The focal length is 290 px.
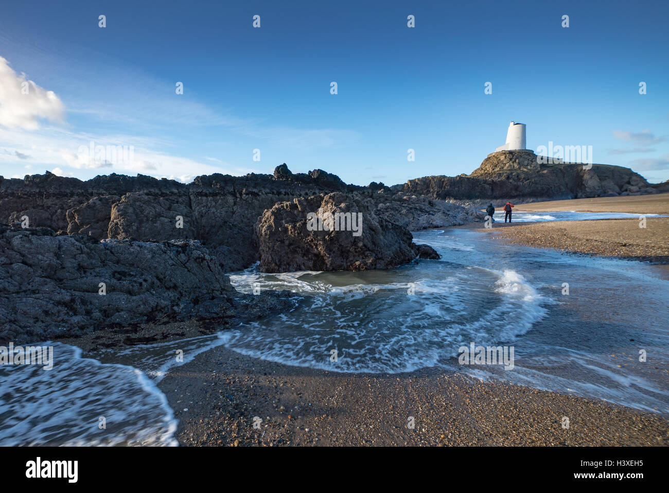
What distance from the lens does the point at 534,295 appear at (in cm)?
838

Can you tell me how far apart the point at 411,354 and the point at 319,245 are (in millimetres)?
8480

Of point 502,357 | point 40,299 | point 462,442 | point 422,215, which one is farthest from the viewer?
point 422,215

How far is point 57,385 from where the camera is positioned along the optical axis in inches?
171

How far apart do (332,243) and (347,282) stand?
2.84 meters

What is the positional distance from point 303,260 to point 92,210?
9990mm

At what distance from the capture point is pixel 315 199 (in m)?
14.4

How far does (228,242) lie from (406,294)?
32.3 feet

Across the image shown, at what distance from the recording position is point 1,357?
5.02 m

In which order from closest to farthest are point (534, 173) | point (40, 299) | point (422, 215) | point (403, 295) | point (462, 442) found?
point (462, 442), point (40, 299), point (403, 295), point (422, 215), point (534, 173)

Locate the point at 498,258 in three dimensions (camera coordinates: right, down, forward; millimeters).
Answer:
(8103, 572, 14414)

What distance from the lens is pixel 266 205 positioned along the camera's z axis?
1784 centimetres

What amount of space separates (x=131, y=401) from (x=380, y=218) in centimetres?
1293

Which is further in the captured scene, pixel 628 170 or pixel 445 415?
pixel 628 170

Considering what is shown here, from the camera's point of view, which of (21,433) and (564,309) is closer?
(21,433)

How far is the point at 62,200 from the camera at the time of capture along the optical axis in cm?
1487

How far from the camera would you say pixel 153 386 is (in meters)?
4.26

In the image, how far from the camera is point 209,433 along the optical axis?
3.27 meters

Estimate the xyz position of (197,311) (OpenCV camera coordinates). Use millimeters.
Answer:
(-3452, 1626, 7340)

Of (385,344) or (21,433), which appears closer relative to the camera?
(21,433)

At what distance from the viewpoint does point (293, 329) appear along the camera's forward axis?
257 inches

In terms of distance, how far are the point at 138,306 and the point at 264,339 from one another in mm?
3302

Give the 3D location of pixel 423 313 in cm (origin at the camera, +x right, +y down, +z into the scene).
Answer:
(226, 169, 739)
